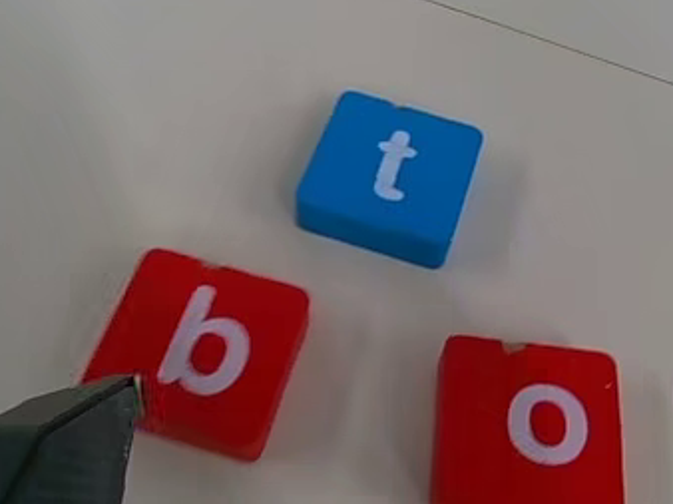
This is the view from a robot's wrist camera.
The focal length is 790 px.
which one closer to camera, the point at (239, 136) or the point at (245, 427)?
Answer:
The point at (245, 427).
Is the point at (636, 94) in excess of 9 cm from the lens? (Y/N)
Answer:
Y.
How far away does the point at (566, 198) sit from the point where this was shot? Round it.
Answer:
17 cm.
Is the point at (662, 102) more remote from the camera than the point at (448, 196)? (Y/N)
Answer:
Y.
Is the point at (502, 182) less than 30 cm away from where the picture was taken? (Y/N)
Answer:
Y.
